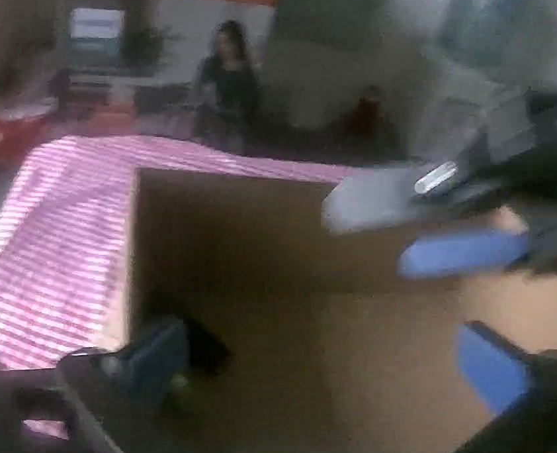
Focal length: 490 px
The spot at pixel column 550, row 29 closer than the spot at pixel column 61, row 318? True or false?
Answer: false
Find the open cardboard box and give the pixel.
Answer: column 268, row 302
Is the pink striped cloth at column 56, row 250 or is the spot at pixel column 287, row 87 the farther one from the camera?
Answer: spot at pixel column 287, row 87
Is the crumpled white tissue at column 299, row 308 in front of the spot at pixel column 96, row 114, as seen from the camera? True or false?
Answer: no crumpled white tissue in view
